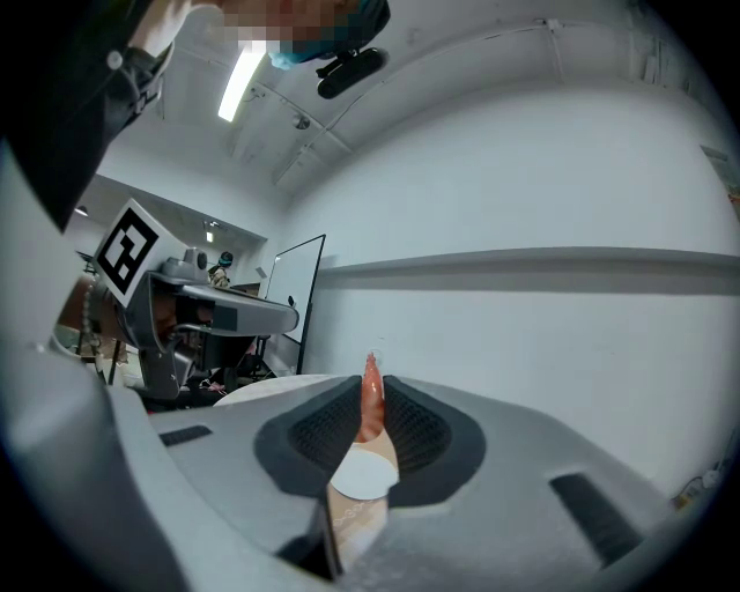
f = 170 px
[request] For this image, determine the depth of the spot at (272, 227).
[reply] Maybe 274.4cm.
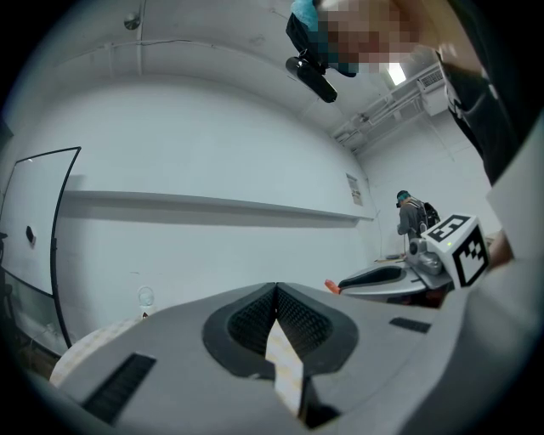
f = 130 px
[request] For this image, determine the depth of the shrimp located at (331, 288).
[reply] Maybe 15.0cm.
